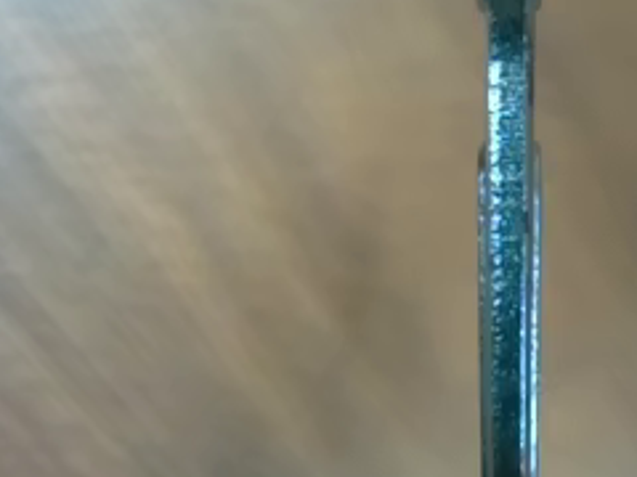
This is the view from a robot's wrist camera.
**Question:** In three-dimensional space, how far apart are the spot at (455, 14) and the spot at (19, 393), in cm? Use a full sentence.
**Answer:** The actual distance between the spot at (455, 14) and the spot at (19, 393) is close to 15.6 cm.

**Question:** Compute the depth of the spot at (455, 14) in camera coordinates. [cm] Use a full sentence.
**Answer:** Looking through the camera, the spot at (455, 14) is about 25.0 cm away.

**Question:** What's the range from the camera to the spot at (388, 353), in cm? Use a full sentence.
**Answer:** The estimated depth of the spot at (388, 353) from the camera is 26.1 cm.

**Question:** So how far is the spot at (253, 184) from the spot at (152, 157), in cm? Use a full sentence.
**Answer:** The spot at (253, 184) and the spot at (152, 157) are 2.7 cm apart.

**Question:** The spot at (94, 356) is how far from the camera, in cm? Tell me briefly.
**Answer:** The camera depth at the spot at (94, 356) is 24.8 cm.

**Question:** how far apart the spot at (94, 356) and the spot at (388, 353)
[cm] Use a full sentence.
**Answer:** The segment joining the spot at (94, 356) and the spot at (388, 353) has a length of 8.0 cm.

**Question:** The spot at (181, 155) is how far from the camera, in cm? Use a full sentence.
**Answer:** From the viewpoint of this photo, the spot at (181, 155) is 24.4 cm away.

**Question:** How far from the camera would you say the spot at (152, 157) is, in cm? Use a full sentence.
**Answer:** The camera is separated from the spot at (152, 157) by 24.3 cm.

